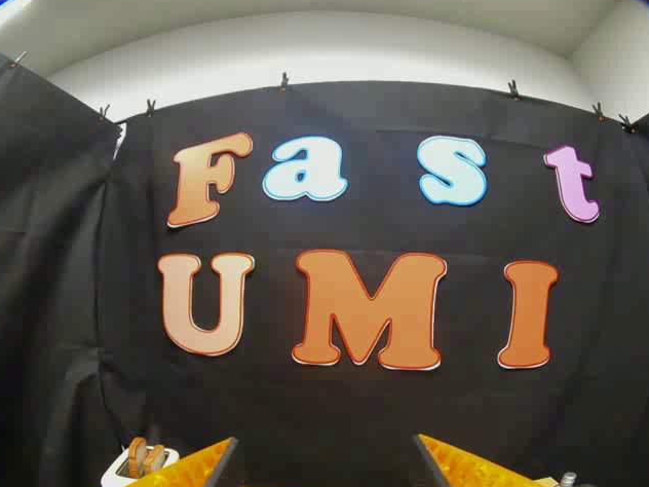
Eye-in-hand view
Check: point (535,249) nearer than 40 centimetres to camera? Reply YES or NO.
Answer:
NO
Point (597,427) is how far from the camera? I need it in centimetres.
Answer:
Estimated at 57.1 centimetres.
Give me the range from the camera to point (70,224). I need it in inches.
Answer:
Its depth is about 34.9 inches.
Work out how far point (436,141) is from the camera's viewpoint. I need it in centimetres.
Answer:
It's roughly 86.3 centimetres from the lens.
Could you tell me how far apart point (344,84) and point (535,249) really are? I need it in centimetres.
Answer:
I get 78.4 centimetres.
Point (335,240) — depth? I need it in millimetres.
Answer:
Its depth is about 834 millimetres.
